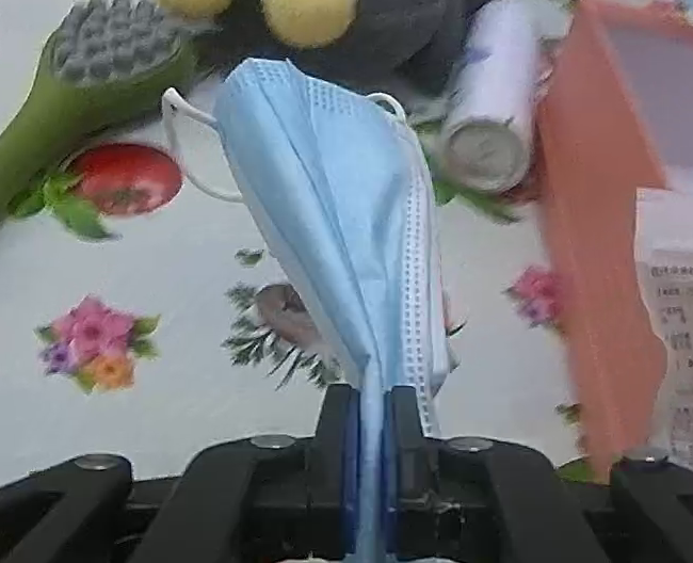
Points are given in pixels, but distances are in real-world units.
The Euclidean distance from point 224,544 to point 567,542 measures 3.5 cm.
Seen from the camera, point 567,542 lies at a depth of 7.6 cm.
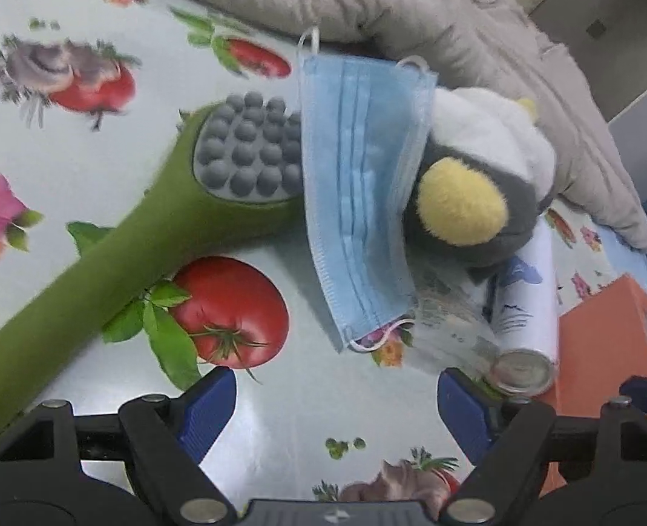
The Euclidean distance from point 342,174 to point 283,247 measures 5.9 cm.
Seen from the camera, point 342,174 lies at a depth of 27.8 cm.
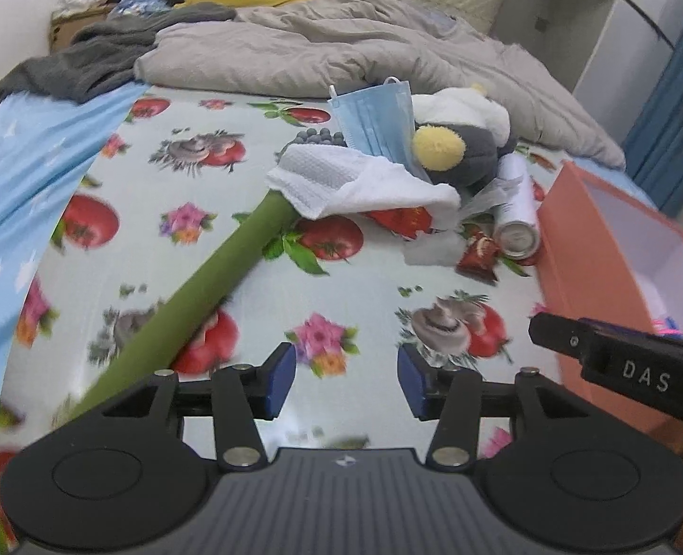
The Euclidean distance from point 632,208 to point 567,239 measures 17.6 cm.
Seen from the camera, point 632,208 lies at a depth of 37.9 cm.
